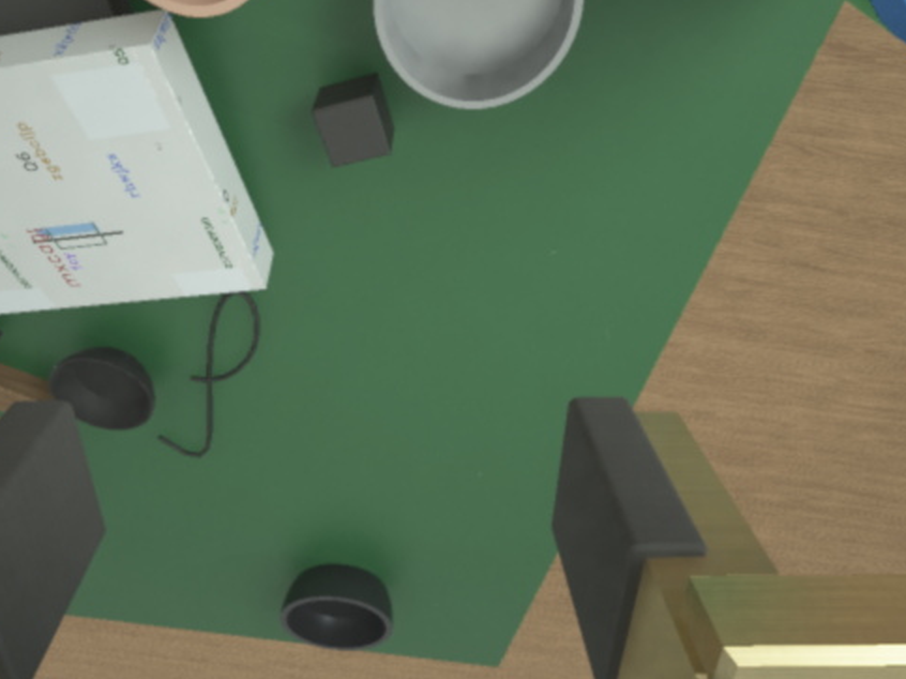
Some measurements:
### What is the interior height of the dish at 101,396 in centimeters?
1.6 centimeters

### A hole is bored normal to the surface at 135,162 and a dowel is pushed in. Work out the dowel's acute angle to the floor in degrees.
80 deg

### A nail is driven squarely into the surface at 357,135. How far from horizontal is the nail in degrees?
90 deg

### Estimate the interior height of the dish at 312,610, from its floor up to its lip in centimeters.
2.3 centimeters

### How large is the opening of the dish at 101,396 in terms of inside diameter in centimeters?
5.6 centimeters

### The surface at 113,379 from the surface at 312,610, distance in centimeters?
27.8 centimeters

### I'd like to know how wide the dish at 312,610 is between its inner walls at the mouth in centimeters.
7.8 centimeters

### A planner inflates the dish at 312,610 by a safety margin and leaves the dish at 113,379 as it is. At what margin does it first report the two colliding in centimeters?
19.4 centimeters

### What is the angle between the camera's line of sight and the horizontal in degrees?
48 deg

